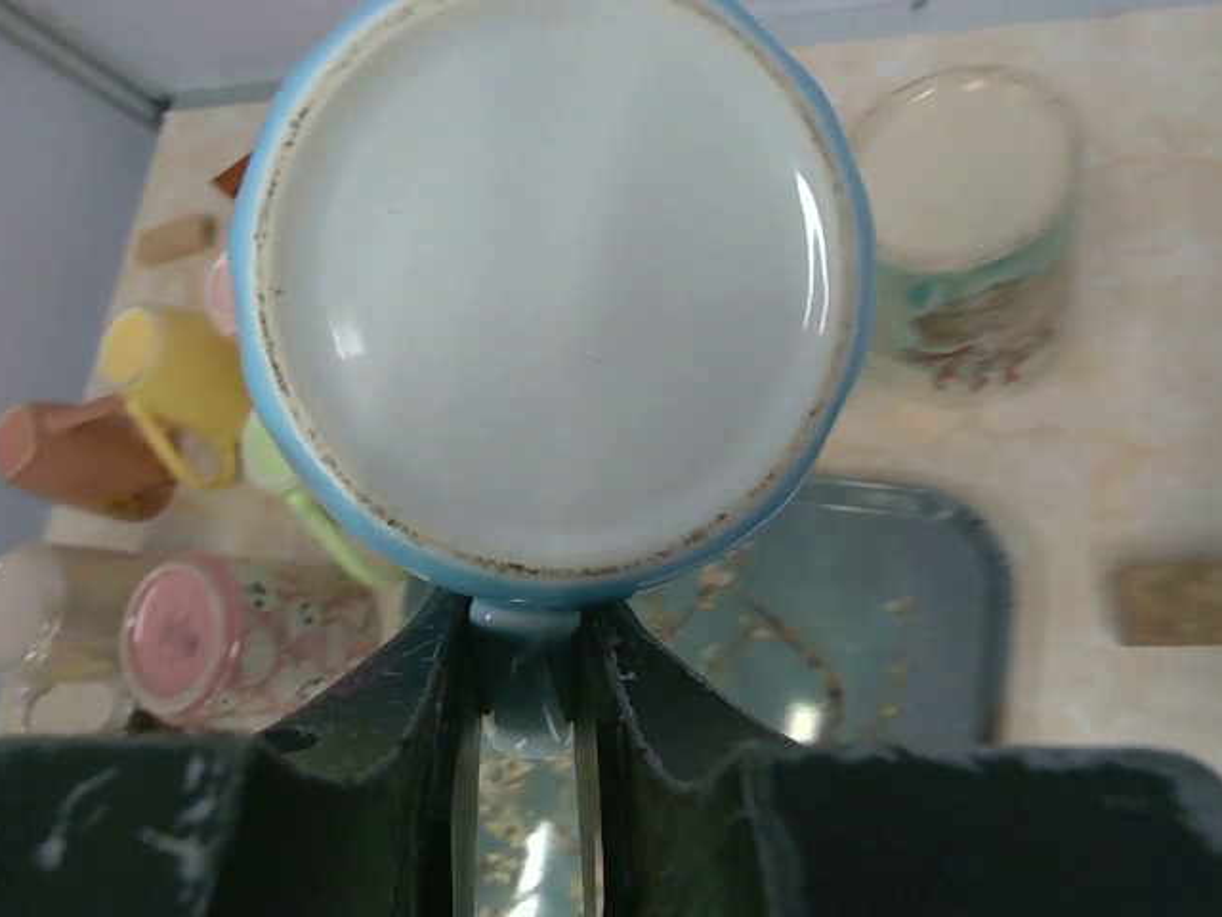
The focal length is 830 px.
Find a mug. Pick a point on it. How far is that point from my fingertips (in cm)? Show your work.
Where the fingertips would meet: pixel (534, 578), depth ~ 14.9 cm
Mug: pixel (170, 362), depth ~ 50.1 cm
Ahead = object depth - fingertip depth = 50.1 - 14.9 = 35.2 cm
Right of the fingertips ~ -23.1 cm
Down from the fingertips ~ -8.3 cm
Straight-line distance = sqrt(ahead**2 + right**2 + down**2) = sqrt(35.2**2 + (-23.1)**2 + (-8.3)**2) = 42.9 cm
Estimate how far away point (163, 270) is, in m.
0.672
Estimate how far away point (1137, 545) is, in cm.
34.3
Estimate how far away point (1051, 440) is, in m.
0.365
